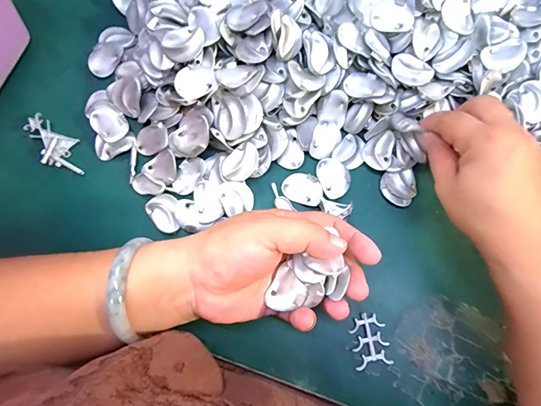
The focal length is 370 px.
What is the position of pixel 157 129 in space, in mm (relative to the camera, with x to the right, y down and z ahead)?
(-95, -62, 321)

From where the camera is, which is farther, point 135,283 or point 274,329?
point 274,329

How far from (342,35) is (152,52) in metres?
0.159

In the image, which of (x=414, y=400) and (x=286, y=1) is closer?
(x=414, y=400)

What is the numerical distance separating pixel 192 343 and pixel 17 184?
213 millimetres

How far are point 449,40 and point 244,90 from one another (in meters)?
0.176

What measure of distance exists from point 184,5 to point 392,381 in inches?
14.04

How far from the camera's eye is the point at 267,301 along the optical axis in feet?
0.846

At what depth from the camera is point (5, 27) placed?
31.5 centimetres

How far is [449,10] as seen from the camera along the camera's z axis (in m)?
0.296

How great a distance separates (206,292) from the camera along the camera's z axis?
22.9 centimetres

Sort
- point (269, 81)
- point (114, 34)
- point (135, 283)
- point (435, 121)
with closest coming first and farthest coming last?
point (135, 283) < point (435, 121) < point (269, 81) < point (114, 34)

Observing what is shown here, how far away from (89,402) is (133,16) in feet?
1.062

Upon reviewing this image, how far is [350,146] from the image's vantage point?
12.54 inches

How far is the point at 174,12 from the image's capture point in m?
0.324

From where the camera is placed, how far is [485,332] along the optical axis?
0.931 feet

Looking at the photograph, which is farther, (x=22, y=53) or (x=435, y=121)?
(x=22, y=53)

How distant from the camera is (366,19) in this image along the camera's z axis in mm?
309

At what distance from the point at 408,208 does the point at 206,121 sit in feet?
0.604

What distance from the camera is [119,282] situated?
0.743 ft

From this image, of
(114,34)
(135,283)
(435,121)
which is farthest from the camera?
(114,34)

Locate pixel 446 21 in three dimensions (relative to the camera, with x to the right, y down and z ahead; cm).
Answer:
(14.6, -15.1, 29.9)

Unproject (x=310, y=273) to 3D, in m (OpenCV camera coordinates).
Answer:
(0.026, 0.046, 0.237)
